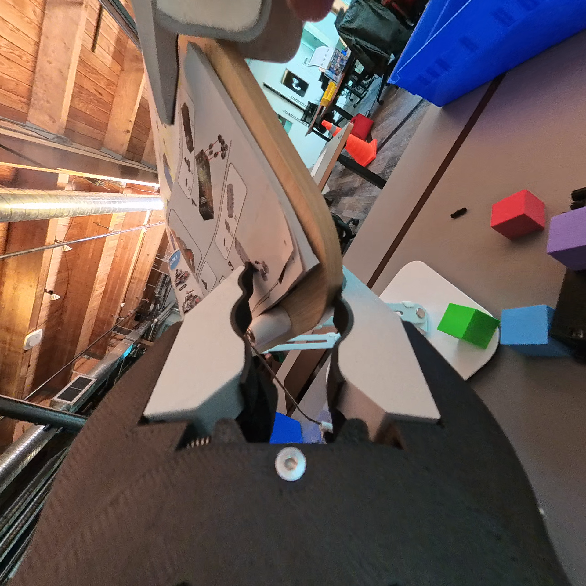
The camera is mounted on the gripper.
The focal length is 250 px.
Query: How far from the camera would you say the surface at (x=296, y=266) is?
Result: 0.102 m
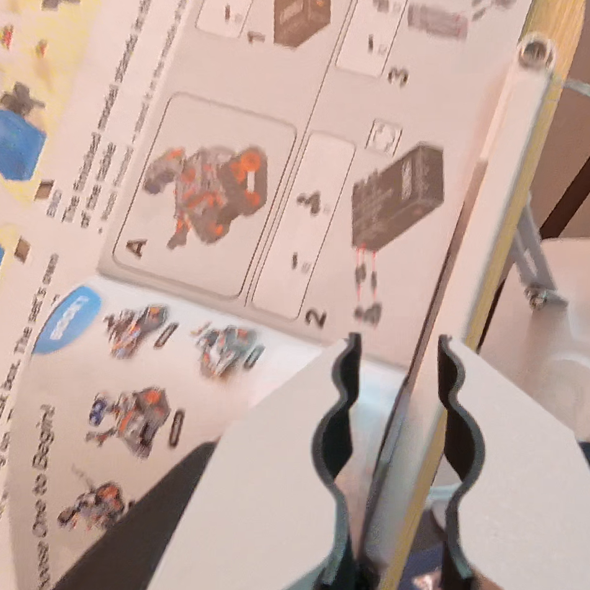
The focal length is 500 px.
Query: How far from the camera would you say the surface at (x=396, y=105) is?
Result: 0.197 m
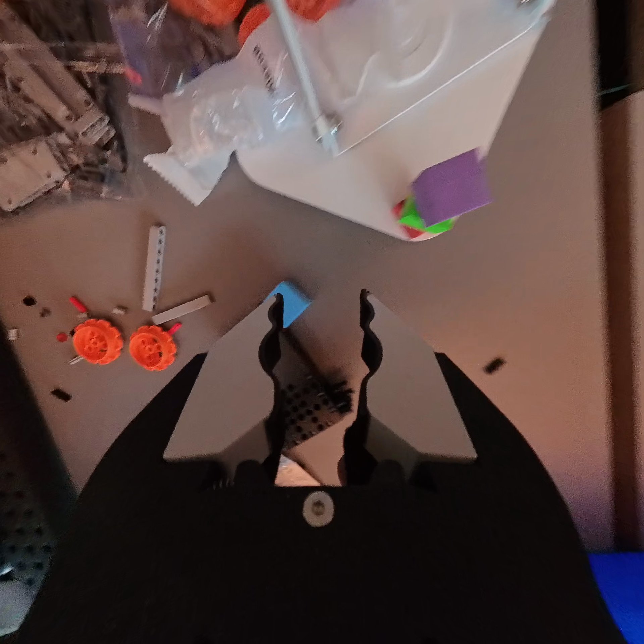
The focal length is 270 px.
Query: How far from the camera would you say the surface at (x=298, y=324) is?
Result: 0.225 m
